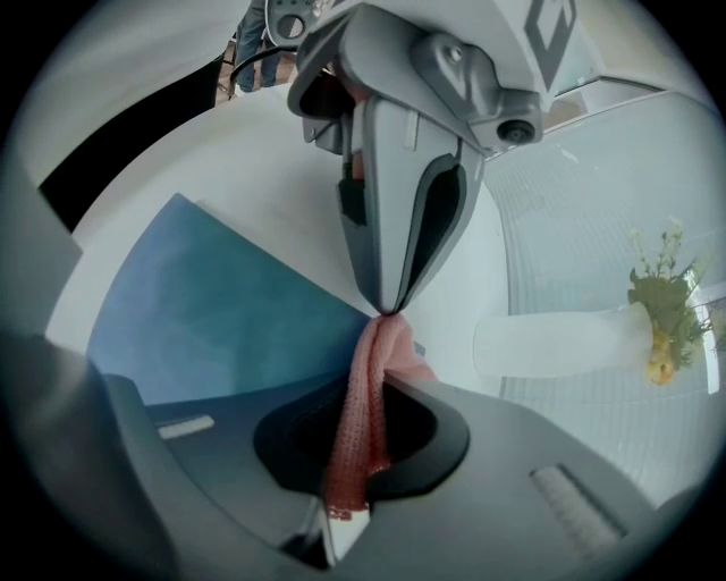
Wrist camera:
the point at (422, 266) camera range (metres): 0.100
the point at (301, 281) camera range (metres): 0.098
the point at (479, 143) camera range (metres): 0.069
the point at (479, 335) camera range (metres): 0.218
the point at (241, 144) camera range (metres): 0.089
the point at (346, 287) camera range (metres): 0.120
